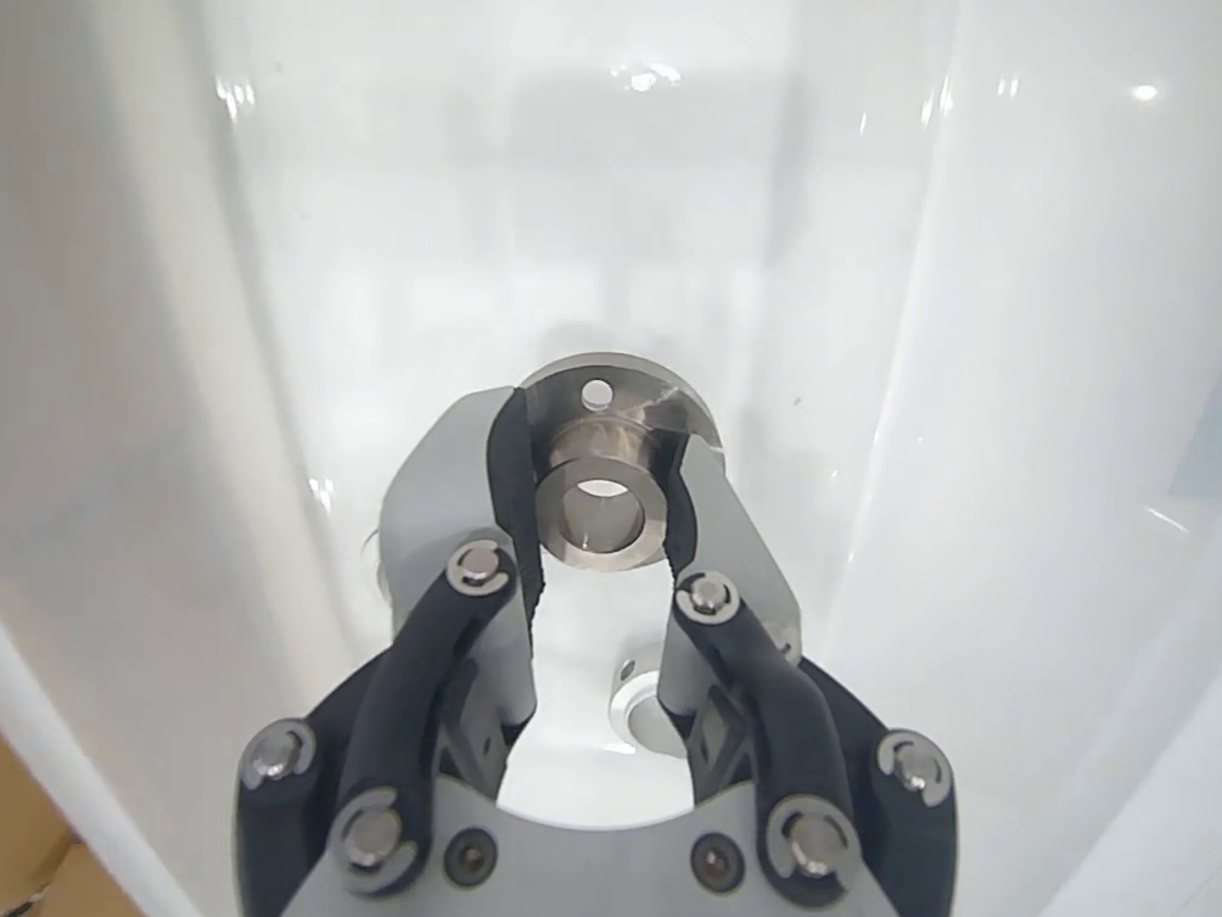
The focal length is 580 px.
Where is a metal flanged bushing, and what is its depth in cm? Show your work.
Position in the image: (604, 415)
Opposite edges: (616, 355), (637, 567)
Size in pixels = √((637 − 616)² + (567 − 355)²) = 213 px
Real size ≈ 4.8 cm
Distance = focal length × real size / size in pixels = 580 × 4.8 / 213 = 13.1 cm
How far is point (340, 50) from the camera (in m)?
0.131
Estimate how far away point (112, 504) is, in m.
0.156
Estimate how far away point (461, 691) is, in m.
0.080
